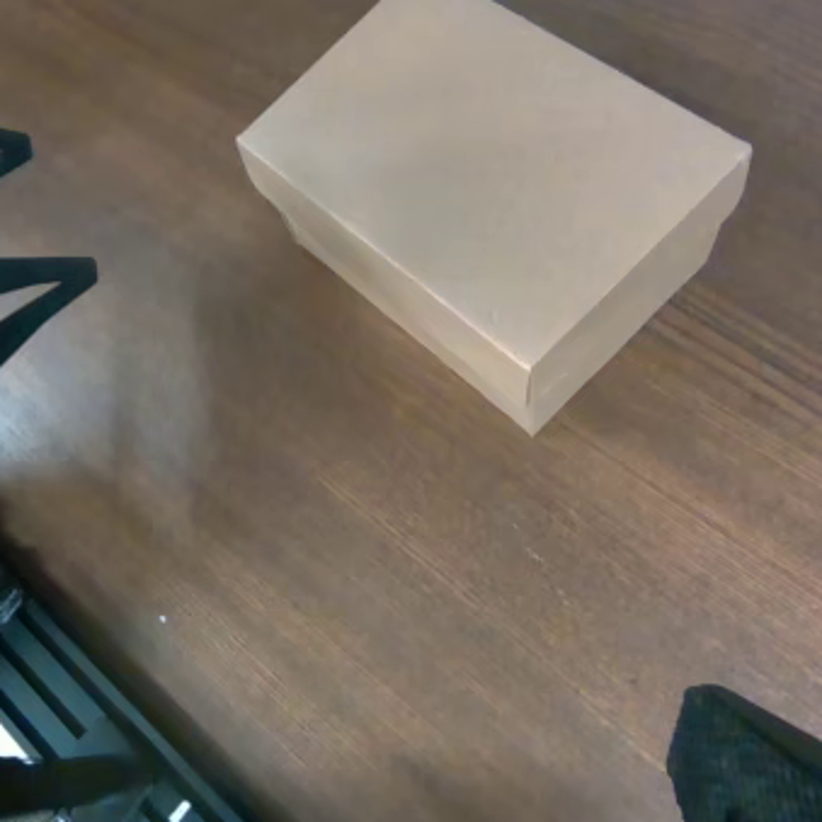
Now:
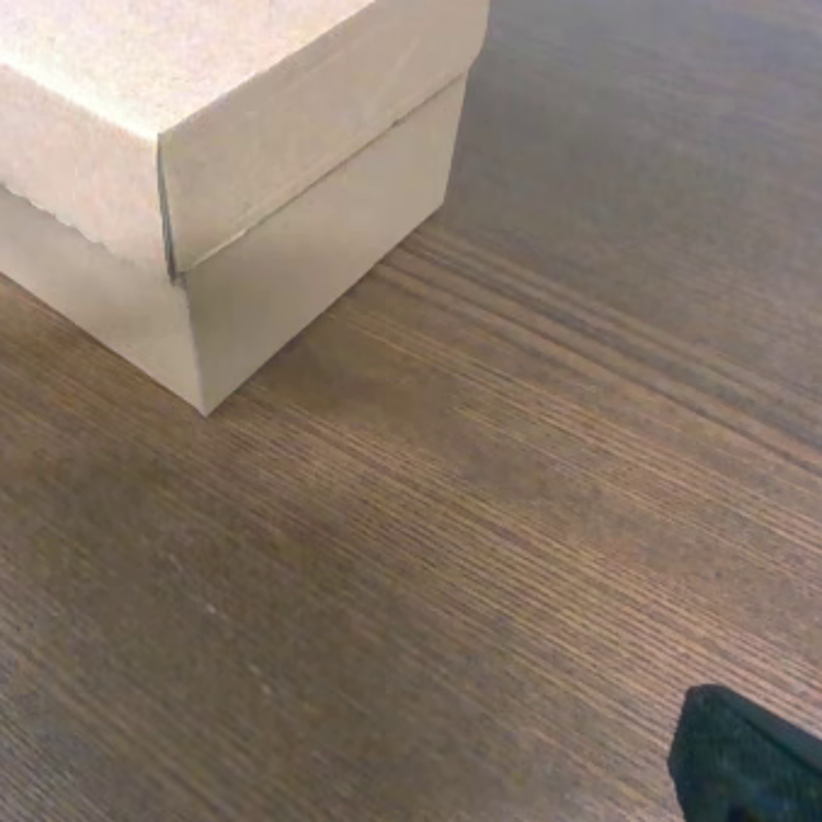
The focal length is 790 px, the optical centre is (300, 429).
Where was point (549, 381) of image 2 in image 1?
[763, 419]
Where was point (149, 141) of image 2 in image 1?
[526, 370]
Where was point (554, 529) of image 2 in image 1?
[747, 525]
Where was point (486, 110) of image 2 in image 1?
[754, 157]
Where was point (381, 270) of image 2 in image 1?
[652, 323]
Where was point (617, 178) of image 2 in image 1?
out of view
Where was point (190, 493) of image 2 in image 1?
[523, 487]
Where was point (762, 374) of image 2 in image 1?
out of view
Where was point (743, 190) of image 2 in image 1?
out of view
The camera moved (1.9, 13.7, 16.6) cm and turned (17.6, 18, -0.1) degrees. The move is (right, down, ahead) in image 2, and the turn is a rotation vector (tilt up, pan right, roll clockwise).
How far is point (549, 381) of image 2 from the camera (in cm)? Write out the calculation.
Match in image 1: (763, 419)
Lens distortion: small
With the camera's turn undone = (763, 419) rotated by (-17.6, -18, 0.1) degrees = (484, 657)
Disparity in y = 657 - 381 = 276 px
Pixels from centre = 657 - 429 = 228 px
Depth = (focal length · move down - pixels from centre · move ahead) / disparity = (790 · 13.7 - 228 · 16.6) / 276 = (10823 - 3784.8) / 276 = 7038.2 / 276 = 25.5 cm
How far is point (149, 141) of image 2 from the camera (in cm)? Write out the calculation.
Match in image 1: (526, 370)
Lens distortion: small
With the camera's turn undone = (526, 370) rotated by (-17.6, -18, 0.1) degrees = (272, 616)
Disparity in y = 616 - 141 = 475 px
Pixels from centre = 616 - 429 = 187 px
Depth = (focal length · move down - pixels from centre · move ahead) / disparity = (790 · 13.7 - 187 · 16.6) / 475 = (10823 - 3104.2) / 475 = 7718.8 / 475 = 16.3 cm
